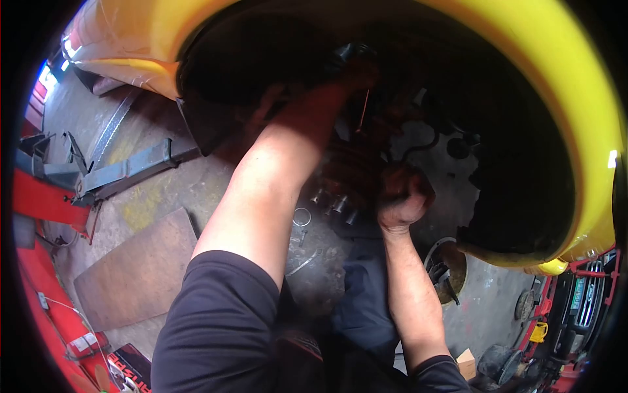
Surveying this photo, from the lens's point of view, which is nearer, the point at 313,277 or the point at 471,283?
the point at 313,277

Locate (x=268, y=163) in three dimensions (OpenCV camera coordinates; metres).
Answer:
(-0.056, -0.040, 0.194)

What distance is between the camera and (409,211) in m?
0.236

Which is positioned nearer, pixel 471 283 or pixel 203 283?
pixel 203 283

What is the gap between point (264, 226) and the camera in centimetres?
16.8

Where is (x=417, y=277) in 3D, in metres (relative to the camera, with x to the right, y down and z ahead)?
(0.149, 0.119, 0.286)

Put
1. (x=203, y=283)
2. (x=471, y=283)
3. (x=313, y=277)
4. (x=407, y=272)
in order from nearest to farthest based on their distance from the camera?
1. (x=203, y=283)
2. (x=407, y=272)
3. (x=313, y=277)
4. (x=471, y=283)

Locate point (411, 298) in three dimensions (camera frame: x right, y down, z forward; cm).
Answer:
(14.1, 15.3, 28.2)

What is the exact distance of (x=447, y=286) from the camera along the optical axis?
853mm

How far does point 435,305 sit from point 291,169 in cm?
31.7

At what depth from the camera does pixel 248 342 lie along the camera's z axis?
119 millimetres

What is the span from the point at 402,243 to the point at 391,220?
0.053 meters

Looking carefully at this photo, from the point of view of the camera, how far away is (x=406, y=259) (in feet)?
0.940

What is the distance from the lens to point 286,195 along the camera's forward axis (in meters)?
0.218

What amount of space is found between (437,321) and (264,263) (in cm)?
31.5

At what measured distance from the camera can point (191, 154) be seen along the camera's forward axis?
29.87 inches

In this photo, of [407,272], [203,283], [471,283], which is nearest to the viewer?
[203,283]

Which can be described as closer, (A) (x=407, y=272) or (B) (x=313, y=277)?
(A) (x=407, y=272)

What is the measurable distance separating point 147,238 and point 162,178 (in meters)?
0.280

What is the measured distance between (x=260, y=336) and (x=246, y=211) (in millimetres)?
107

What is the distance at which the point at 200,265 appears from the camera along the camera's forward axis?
13.5cm

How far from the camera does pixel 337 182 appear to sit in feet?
1.463

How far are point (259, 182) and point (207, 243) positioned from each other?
3.00 inches
